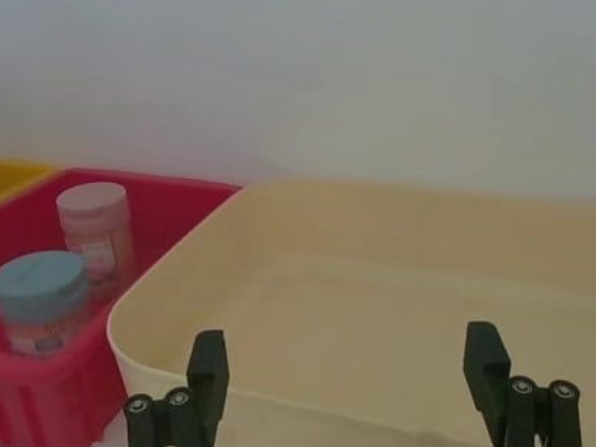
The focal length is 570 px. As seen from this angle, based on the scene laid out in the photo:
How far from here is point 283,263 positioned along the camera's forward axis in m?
0.48

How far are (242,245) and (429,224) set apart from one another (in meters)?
0.15

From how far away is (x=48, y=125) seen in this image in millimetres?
542

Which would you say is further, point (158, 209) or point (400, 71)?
point (158, 209)

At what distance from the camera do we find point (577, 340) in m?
0.38

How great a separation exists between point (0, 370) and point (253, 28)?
294 mm

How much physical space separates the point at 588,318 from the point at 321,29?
28.7 cm

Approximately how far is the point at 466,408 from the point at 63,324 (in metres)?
0.24

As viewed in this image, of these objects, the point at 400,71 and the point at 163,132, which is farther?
the point at 163,132

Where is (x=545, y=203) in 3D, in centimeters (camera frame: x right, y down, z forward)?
(18.3, -1.4, 41.2)

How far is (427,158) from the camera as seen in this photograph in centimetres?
43.6

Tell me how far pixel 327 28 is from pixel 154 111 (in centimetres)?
17.4

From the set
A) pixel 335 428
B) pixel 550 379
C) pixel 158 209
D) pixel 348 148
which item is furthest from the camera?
pixel 158 209

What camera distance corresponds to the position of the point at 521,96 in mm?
391

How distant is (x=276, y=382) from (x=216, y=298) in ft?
0.26

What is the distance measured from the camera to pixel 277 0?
1.383 feet

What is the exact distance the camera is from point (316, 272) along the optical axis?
1.558 feet

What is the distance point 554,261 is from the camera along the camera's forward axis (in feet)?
1.39

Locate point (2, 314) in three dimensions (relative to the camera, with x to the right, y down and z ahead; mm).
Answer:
(-161, 49, 317)

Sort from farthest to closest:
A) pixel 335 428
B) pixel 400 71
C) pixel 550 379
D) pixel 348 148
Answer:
1. pixel 348 148
2. pixel 400 71
3. pixel 550 379
4. pixel 335 428

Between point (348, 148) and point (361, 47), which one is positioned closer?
point (361, 47)

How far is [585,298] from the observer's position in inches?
16.34

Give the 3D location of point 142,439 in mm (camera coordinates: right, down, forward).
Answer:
(-38, 53, 141)
